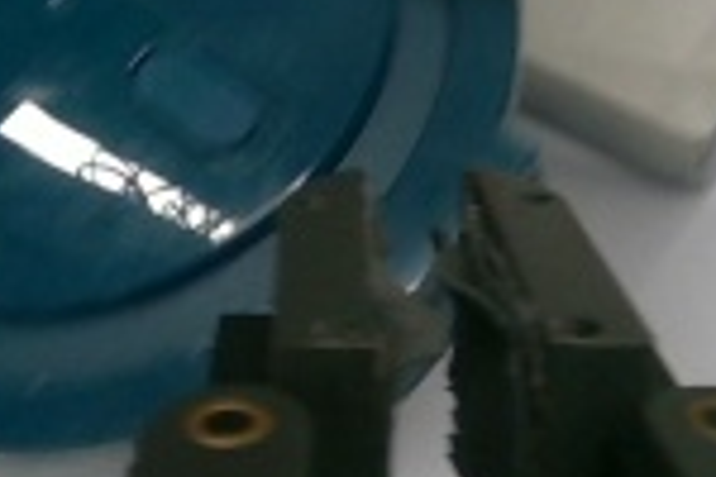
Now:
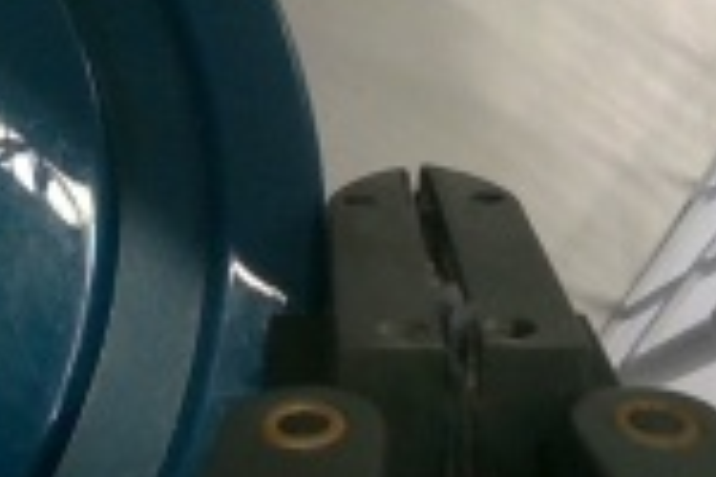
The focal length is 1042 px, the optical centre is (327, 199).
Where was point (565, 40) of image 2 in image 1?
out of view
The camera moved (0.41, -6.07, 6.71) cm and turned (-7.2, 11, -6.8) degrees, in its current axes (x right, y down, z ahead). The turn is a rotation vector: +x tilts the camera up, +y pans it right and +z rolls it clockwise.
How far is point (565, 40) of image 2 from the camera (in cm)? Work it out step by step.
Match in image 1: out of view, so can't triangulate
Estimated depth ≈ 17.4 cm
